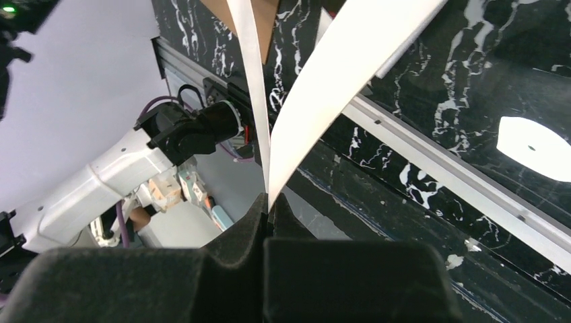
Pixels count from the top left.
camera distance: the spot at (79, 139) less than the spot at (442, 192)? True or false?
False.
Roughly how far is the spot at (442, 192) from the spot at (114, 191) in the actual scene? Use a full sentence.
The straight-line distance between the spot at (442, 192) and the spot at (114, 191) is 16 in.
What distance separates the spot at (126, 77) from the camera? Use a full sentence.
Measured from the camera, the spot at (126, 77) is 25 in away.
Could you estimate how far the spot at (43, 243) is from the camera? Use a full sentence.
The spot at (43, 243) lies at roughly 15 in from the camera.
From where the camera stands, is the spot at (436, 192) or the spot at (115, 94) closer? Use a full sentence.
Between the spot at (436, 192) and the spot at (115, 94), the one more in the foreground is the spot at (436, 192).
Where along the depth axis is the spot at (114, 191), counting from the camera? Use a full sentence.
From where the picture was taken, the spot at (114, 191) is about 16 in away.
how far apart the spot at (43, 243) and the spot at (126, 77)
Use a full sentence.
The spot at (126, 77) lies at a distance from the spot at (43, 243) of about 16 in.
